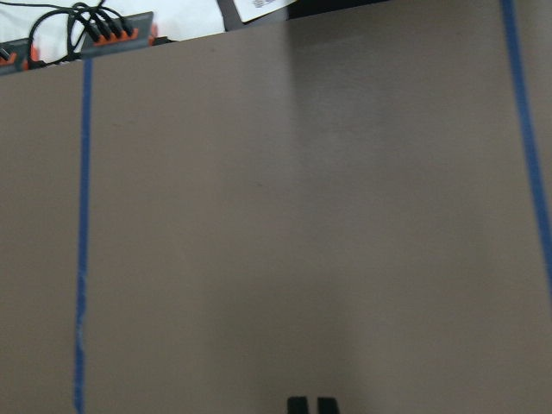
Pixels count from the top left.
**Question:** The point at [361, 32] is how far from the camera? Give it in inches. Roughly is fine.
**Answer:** Approximately 15 inches.

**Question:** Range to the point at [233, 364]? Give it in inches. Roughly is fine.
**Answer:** Approximately 13 inches.

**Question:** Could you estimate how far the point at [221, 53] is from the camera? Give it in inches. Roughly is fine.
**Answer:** Approximately 15 inches.

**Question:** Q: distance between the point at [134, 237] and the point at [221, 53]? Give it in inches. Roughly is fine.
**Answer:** Approximately 8 inches.

